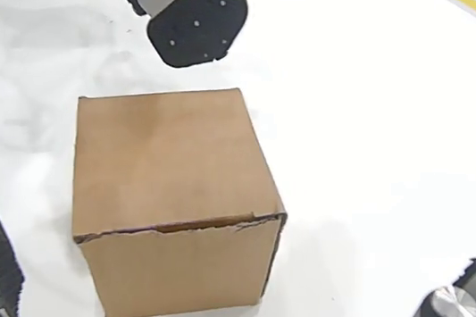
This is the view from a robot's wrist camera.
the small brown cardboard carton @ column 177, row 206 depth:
17.3cm.
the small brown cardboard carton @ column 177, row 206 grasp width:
8.3cm.
